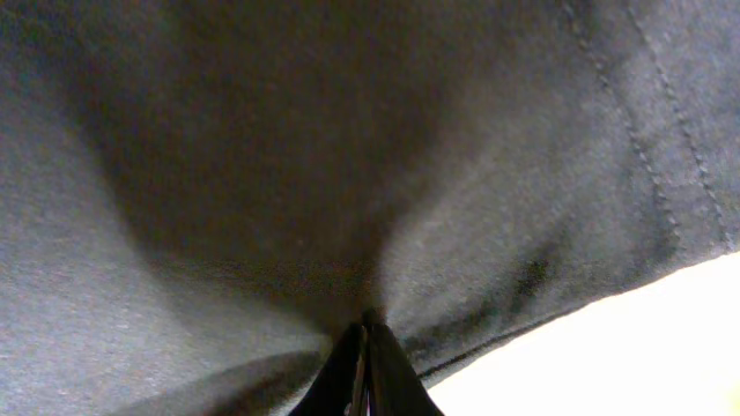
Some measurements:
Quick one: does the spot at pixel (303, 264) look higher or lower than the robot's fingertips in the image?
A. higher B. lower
A.
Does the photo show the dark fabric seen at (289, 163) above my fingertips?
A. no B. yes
B.
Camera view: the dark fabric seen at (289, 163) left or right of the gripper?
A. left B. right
A.
